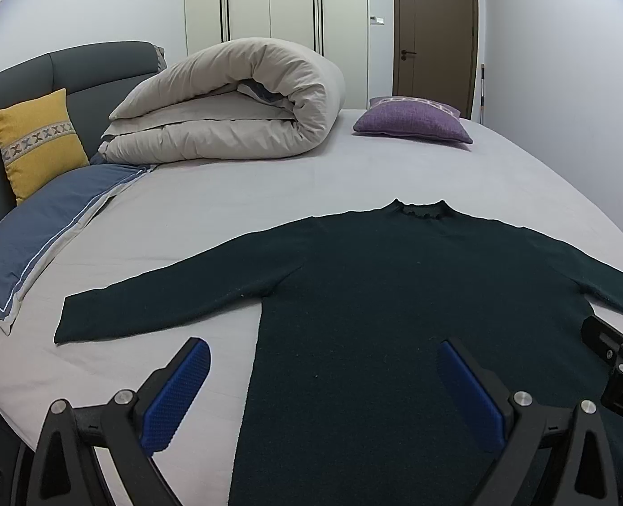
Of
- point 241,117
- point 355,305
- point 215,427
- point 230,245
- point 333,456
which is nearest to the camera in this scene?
point 333,456

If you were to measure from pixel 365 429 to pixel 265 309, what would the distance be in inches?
6.57

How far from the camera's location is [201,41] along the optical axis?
72.71 inches

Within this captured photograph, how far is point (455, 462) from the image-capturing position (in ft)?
0.507

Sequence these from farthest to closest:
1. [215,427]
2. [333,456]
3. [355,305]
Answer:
1. [355,305]
2. [215,427]
3. [333,456]

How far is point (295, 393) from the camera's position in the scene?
0.222 meters

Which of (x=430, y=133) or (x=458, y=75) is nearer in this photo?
(x=430, y=133)

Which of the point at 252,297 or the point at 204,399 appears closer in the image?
the point at 204,399

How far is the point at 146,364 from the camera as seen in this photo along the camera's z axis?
25.5 cm

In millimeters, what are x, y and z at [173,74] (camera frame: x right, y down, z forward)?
(-452, -579, 677)

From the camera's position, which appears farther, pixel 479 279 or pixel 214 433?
pixel 479 279

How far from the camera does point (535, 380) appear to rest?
0.196 m

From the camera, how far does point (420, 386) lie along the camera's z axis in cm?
21.8

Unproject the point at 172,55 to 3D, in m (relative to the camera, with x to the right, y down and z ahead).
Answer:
(-1.228, -1.716, 1.719)

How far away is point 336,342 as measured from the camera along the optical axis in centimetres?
26.4

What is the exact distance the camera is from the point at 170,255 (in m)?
0.422

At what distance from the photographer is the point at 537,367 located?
0.680ft

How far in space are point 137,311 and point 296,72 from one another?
0.662 meters

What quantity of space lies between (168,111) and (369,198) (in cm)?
74.7

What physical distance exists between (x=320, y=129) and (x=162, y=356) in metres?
0.644

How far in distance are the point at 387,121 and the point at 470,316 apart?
0.807m

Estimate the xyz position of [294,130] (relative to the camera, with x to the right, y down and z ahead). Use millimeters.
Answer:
(-48, -335, 705)

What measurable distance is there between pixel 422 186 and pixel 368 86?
204.8cm
